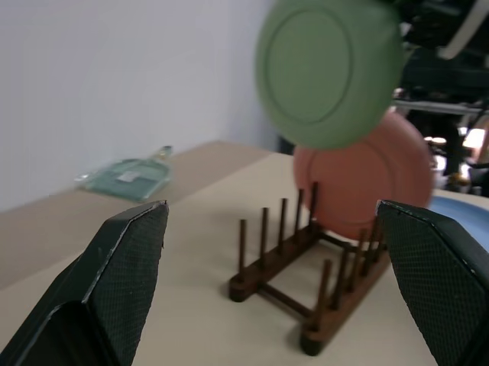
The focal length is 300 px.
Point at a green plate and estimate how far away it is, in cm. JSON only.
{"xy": [330, 56], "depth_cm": 27.0}
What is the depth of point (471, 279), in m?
0.061
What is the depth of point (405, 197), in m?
0.346
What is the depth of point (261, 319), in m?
0.312
